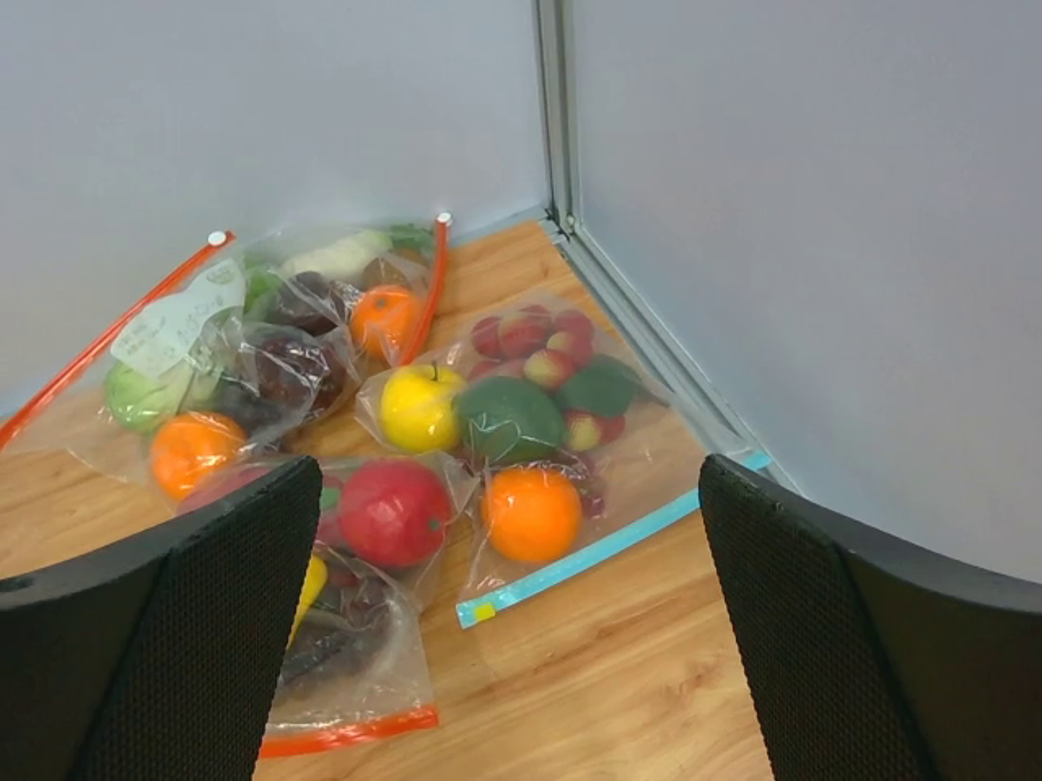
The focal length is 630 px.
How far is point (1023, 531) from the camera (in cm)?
35.0
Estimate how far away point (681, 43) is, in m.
0.454
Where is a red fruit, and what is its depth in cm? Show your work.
Position in the image: (396, 505)
Edge pixels: (339, 513), (451, 513)
Size in pixels = 451 - 339 = 112 px
Actual size ~ 7.8 cm
Distance = focal length * actual size / size in pixels = 630 * 7.8 / 112 = 43.9 cm
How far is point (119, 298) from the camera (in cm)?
62.9
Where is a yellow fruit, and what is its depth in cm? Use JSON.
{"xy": [417, 418], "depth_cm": 49.3}
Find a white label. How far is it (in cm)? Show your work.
Position in the image: (157, 340)
Edge pixels: (124, 362), (244, 275)
Size in pixels = sqrt((244 - 124)**2 + (362 - 275)**2) = 148 px
Actual size ~ 12.2 cm
Distance = focal length * actual size / size in pixels = 630 * 12.2 / 148 = 51.9 cm
